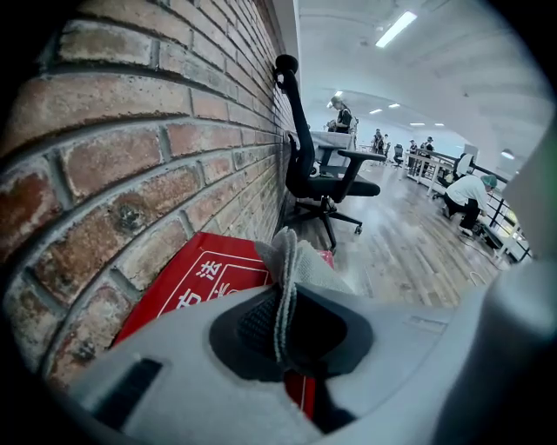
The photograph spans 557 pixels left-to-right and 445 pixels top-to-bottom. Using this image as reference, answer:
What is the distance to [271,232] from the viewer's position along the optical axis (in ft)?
2.76

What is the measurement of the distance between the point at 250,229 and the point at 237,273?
33.5 cm

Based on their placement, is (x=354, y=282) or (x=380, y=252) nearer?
(x=354, y=282)

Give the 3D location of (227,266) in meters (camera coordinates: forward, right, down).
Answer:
(0.131, -0.058, 0.052)

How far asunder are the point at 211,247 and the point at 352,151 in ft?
2.19

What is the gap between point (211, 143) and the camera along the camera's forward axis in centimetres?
20.9

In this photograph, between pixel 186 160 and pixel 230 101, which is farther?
pixel 230 101

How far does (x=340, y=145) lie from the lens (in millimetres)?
1011

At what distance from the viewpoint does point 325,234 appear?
1004mm

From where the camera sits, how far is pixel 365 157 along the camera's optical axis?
51.7 centimetres

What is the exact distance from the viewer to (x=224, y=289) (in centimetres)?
10.8

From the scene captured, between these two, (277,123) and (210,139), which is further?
(277,123)

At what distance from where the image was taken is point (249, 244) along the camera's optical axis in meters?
0.16

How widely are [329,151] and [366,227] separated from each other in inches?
29.86

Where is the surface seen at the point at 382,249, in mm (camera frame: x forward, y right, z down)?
(844, 771, 231)

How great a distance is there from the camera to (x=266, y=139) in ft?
1.86

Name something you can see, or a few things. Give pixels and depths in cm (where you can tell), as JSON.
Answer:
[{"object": "office chair", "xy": [300, 179], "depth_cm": 75.8}, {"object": "grey cloth", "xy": [295, 260]}]

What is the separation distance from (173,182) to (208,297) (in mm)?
151
